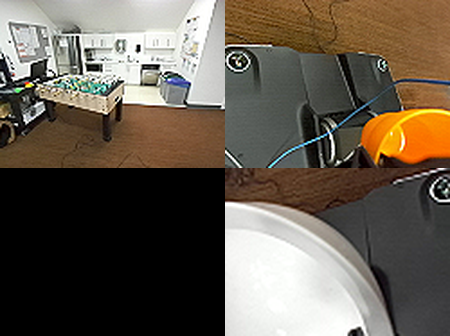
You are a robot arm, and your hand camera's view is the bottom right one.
Q: I'd like the distance from the camera to the white bowl located at x=257, y=282. Use cm. Leave out the unit.
A: 15.8
Q: Any idea how far the spot at x=289, y=214 is from the spot at x=419, y=225 (cm)? Leave out the unit.
A: 36.3
Q: How far off is the spot at x=419, y=225 from whoever took this picture (cm)? Leave out the unit.
A: 41.9
Q: Is the spot at x=357, y=319 more in the foreground than the spot at x=435, y=182? Write 1 for yes and 0 for no.
A: 1
Q: I want to know how far the white bowl located at x=257, y=282 is from the spot at x=405, y=328. Use cm. Leave out the unit.
A: 33.2
Q: Distance of the spot at x=289, y=214 from the lens (cm)? Leave out the unit.
A: 11.5
Q: Tell me the distance from the camera to the spot at x=344, y=280. Use cm. Leave out the unit.
A: 11.7
